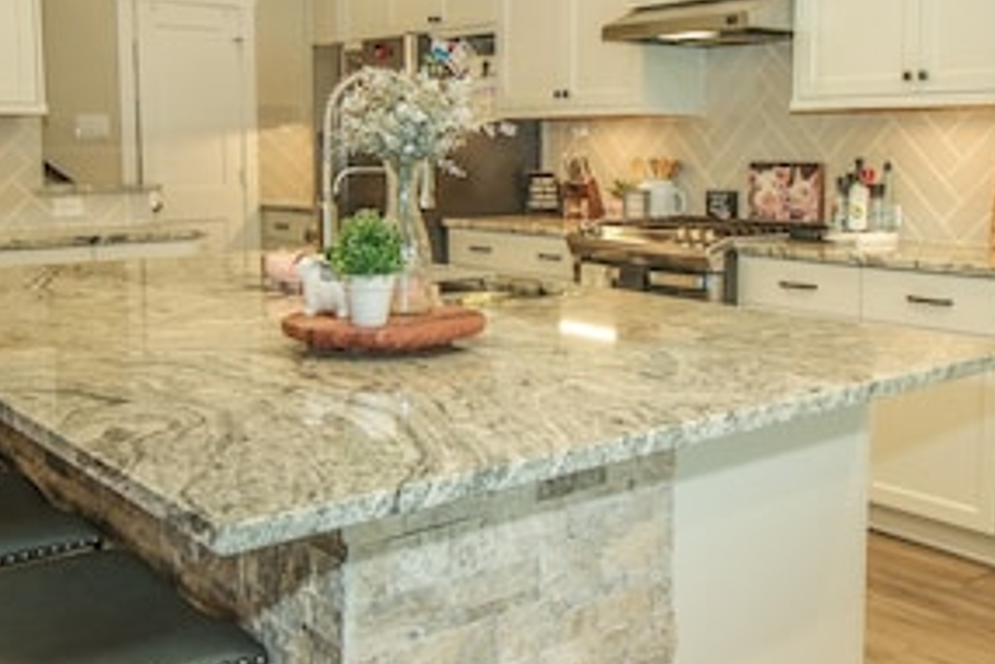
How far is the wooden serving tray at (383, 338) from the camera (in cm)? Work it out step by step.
Edge pixels: (284, 335), (485, 326)
Actual span ≈ 34.6 cm
Span in the image = sqrt((485 - 284)^2 + (335 - 326)^2) = 201 px
Focal length ≈ 1200 px
Distance = focal length * actual span / span in the image = 1200 * 34.6 / 201 = 206.6 cm
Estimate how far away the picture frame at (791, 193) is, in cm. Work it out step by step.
Edge pixels: (745, 193), (826, 193)
Actual span ≈ 31.5 cm
Span in the image = 826 - 745 = 81 px
Distance = focal length * actual span / span in the image = 1200 * 31.5 / 81 = 466.7 cm
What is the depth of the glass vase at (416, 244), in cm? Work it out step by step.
Edge pixels: (409, 160), (416, 313)
Actual span ≈ 28.5 cm
Span in the image = sqrt((416 - 409)^2 + (313 - 160)^2) = 153 px
Distance = focal length * actual span / span in the image = 1200 * 28.5 / 153 = 223.5 cm
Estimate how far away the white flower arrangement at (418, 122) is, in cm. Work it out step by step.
Edge pixels: (338, 111), (498, 130)
Actual span ≈ 29.5 cm
Span in the image = sqrt((498 - 338)^2 + (130 - 111)^2) = 161 px
Distance = focal length * actual span / span in the image = 1200 * 29.5 / 161 = 219.9 cm
